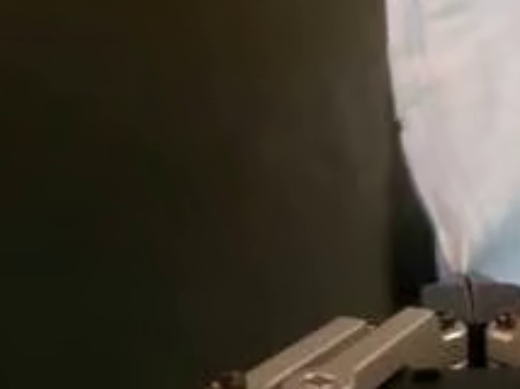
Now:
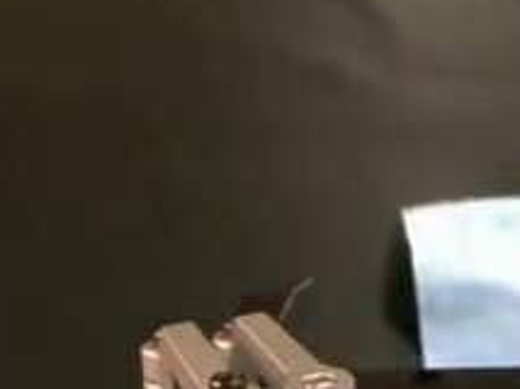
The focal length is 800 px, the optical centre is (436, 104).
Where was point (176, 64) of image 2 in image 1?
out of view
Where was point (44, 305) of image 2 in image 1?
out of view
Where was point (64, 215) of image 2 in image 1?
out of view
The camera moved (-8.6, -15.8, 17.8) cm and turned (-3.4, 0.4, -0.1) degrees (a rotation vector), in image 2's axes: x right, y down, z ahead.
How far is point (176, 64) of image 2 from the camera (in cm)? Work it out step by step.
Match in image 1: out of view, so can't triangulate
Depth by eye ≈ 33.7 cm
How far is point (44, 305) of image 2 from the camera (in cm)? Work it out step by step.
Match in image 1: out of view, so can't triangulate
Depth by eye ≈ 24.2 cm
